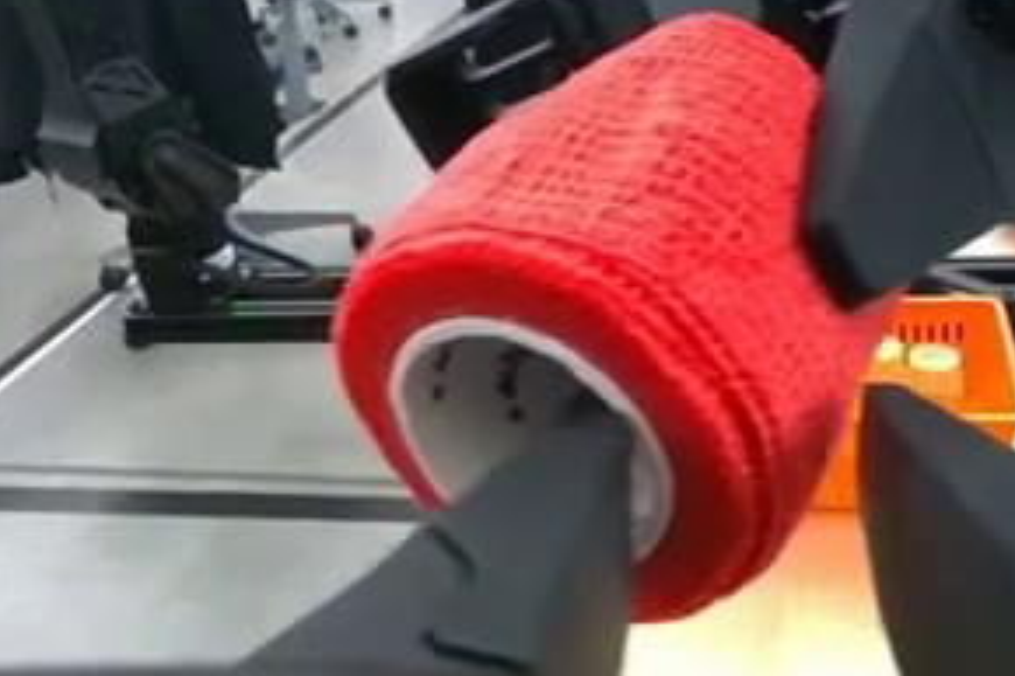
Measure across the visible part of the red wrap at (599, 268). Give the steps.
Actual size ≈ 4.8 cm
Edges: (472, 141), (818, 488)
Size in pixels = √((818 − 472)² + (488 − 141)²) = 490 px
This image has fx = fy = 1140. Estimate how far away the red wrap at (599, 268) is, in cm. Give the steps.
Distance = focal length × actual size ÷ size in pixels = 1140 × 4.8 ÷ 490 = 11.2 cm
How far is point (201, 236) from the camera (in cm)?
72.8
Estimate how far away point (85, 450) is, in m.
2.300
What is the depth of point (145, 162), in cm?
69.1
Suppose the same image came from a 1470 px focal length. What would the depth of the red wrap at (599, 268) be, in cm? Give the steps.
Distance = focal length × actual size ÷ size in pixels = 1470 × 4.8 ÷ 490 = 14.4 cm
